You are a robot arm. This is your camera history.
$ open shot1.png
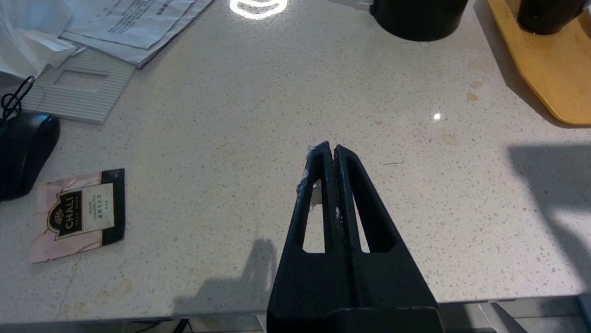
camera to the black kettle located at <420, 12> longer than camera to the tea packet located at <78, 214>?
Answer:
Yes.
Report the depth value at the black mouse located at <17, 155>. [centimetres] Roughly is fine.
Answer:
Around 36 cm.
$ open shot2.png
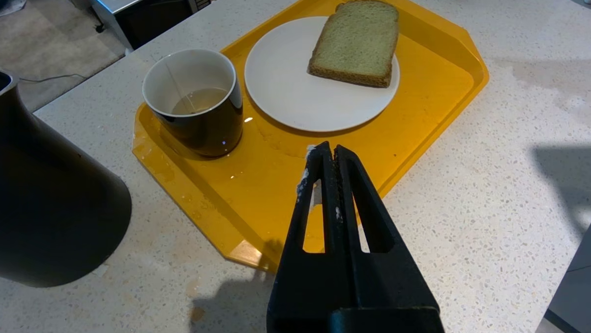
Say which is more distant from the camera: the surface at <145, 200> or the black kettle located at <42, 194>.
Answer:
the surface at <145, 200>
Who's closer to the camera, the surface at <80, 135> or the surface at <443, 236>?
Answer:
The surface at <443, 236>.
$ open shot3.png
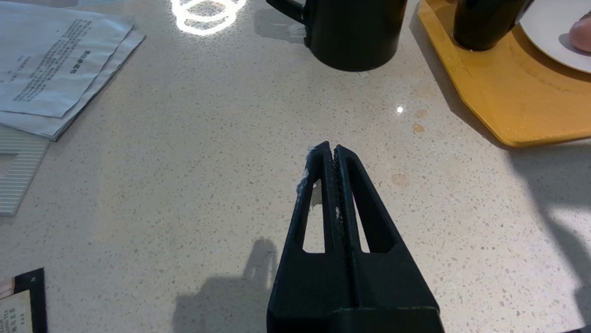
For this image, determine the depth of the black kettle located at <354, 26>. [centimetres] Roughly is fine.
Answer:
About 39 cm.
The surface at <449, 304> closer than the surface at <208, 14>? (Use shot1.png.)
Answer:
Yes.
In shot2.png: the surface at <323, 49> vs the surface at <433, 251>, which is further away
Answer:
The surface at <323, 49>, it's more distant.
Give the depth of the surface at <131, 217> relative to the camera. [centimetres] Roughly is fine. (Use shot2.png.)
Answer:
Roughly 35 cm.
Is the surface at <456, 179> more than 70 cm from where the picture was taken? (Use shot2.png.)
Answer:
No.
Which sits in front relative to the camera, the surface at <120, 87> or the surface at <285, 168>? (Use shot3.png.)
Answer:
The surface at <285, 168> is closer.
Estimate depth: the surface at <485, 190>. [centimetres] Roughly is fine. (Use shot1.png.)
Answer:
Looks like 35 cm.
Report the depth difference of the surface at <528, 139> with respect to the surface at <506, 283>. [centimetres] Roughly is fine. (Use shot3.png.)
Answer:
The surface at <528, 139> is 7 cm farther back.
